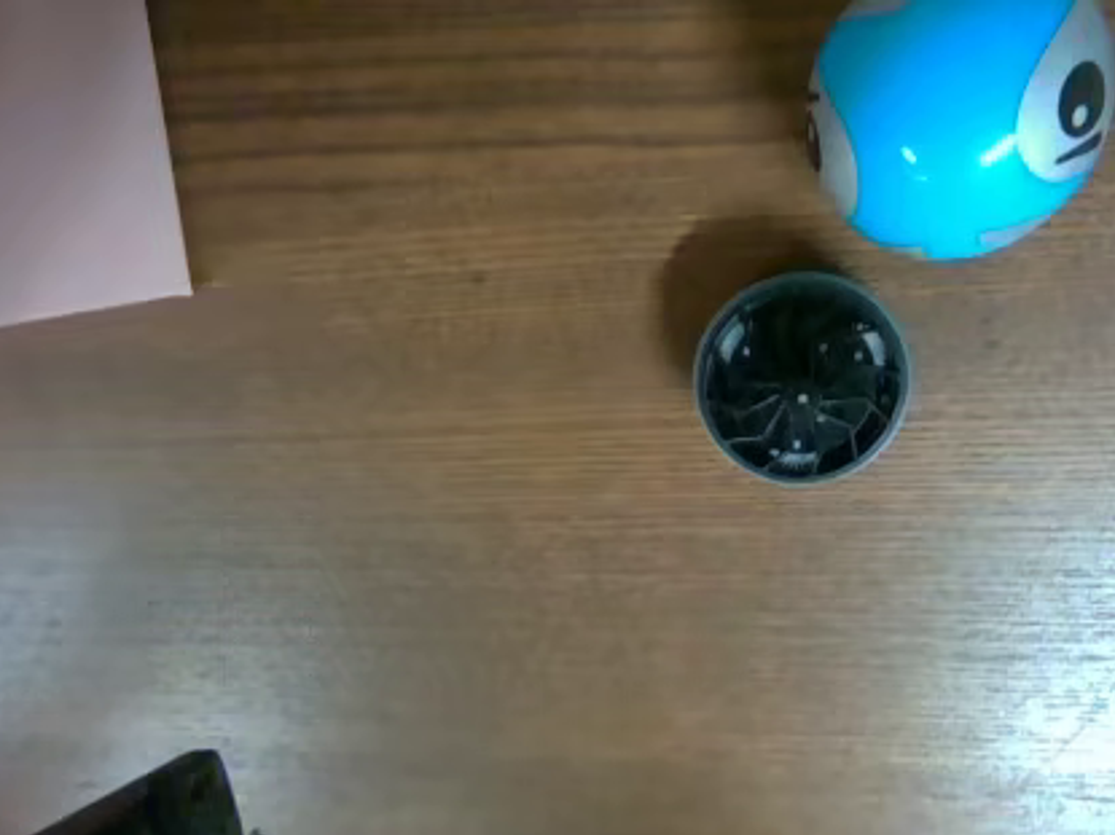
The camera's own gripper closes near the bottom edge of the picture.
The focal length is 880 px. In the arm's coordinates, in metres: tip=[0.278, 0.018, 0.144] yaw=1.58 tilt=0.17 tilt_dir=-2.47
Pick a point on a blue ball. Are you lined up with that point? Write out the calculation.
Blue ball: pixel (965, 84)
Spot straight below the gripper: (716, 442)
Offset right in the picture ≈ 0.046 m
Offset up in the picture ≈ 0.084 m
Picture right, in the arm's axes = (cos(yaw), sin(yaw)) = (cos(1.58), sin(1.58)) = (-0.009, 1.000)
Picture up, in the arm's axes = (-sin(yaw), cos(yaw)) = (-1.000, -0.009)
Move = offset right × picture right + offset up × picture up = 0.046 × (-0.009, 1.000) + 0.084 × (-1.000, -0.009) = (-0.084, 0.045) m
New position = tip + move = (0.278, 0.018) + (-0.084, 0.045) = (0.194, 0.063) m
Distance to move = √((-0.084)² + 0.045²) = 0.095 m
Lined up (within 0.02 m)? 0.095 ≥ 0.02, so no
